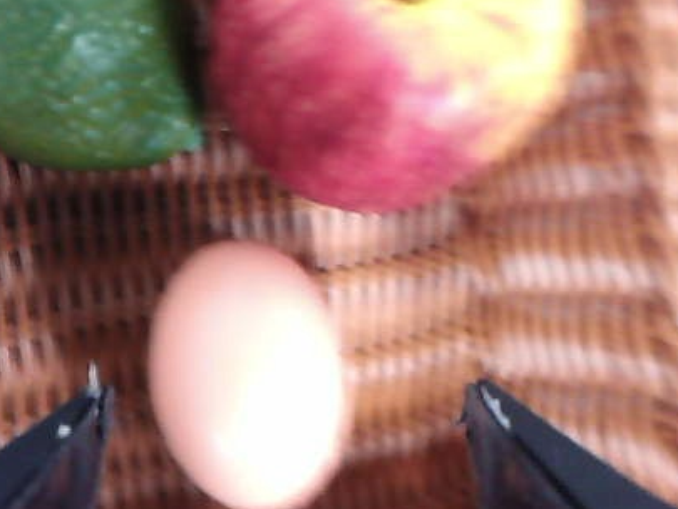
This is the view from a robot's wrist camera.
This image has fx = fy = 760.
range to point (41, 5) - 13.4 cm.
farther one between point (330, 267) and point (328, 52) - Point (330, 267).
point (410, 466) range from camera - 20.8 cm.
